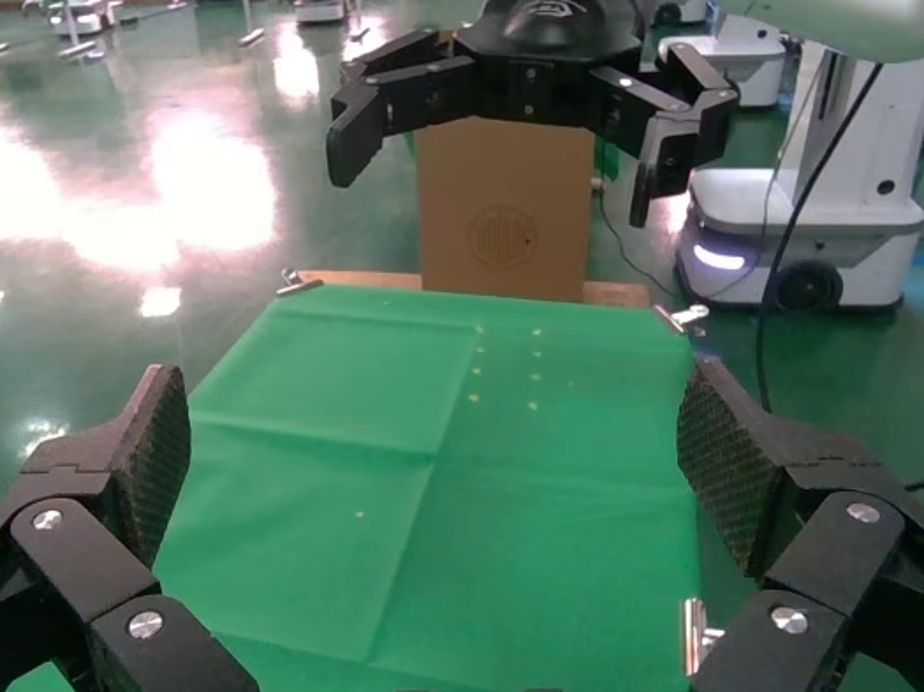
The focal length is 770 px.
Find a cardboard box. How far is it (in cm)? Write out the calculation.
Location: (504, 171)
Opposite edges: (420, 202), (590, 214)
Span in pixels = sqrt((590 - 420)**2 + (214 - 202)**2) = 170 px
Actual span ~ 43.1 cm
Distance from the camera = focal length * actual span / span in pixels = 770 * 43.1 / 170 = 195.2 cm
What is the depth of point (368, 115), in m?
0.293
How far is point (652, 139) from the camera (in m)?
0.268
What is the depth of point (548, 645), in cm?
63.8
